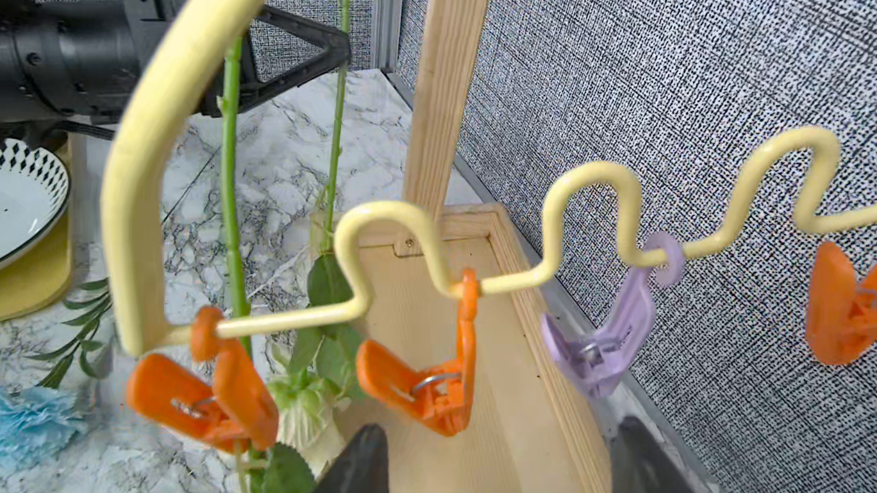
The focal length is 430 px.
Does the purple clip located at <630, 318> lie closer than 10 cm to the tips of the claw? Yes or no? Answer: Yes
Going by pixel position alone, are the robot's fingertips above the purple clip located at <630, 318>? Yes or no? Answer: No
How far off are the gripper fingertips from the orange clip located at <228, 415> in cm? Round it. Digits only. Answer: 9
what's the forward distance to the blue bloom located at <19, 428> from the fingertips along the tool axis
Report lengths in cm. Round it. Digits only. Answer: 15
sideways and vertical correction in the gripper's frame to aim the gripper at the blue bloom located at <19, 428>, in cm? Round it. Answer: left: 35 / down: 18
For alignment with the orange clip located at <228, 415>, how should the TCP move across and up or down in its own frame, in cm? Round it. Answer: left: 8 / down: 2
